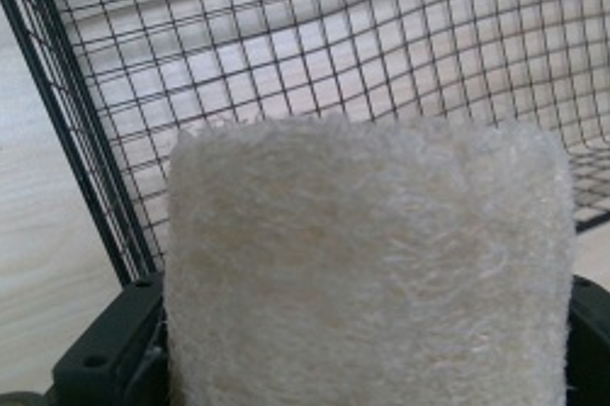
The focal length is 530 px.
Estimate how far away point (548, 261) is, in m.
0.067
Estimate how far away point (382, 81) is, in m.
0.253
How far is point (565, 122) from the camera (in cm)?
28.7
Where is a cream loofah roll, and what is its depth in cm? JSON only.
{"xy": [370, 344], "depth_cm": 6.4}
